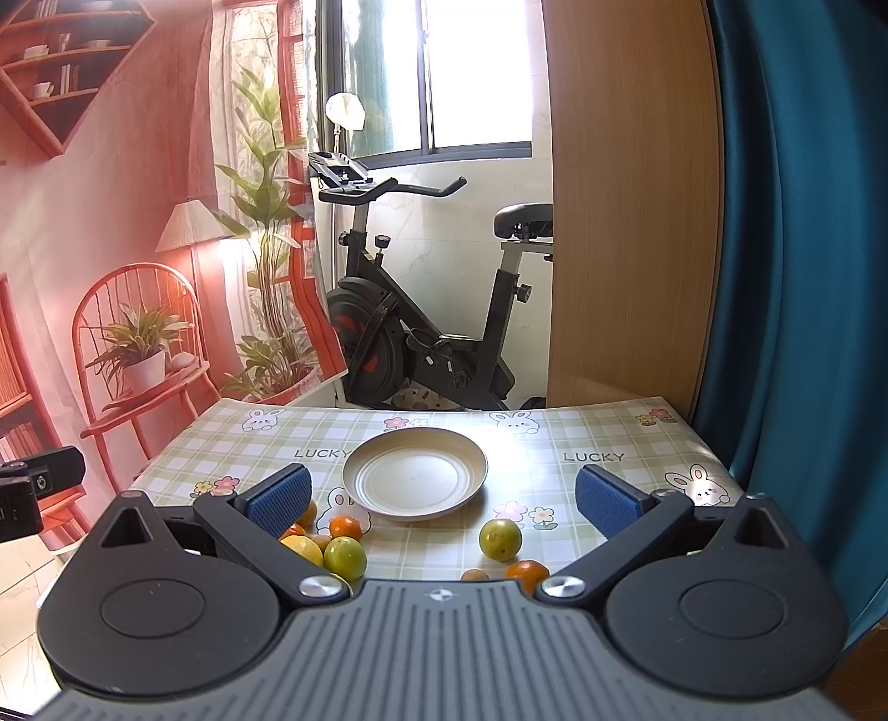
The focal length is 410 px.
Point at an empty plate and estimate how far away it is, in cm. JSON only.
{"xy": [415, 475], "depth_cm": 52.7}
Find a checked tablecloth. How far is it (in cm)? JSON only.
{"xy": [610, 437], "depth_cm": 65.5}
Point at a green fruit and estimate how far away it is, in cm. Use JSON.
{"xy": [499, 539], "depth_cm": 38.9}
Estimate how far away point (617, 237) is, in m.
0.677
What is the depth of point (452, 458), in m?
0.556
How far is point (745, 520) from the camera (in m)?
0.072
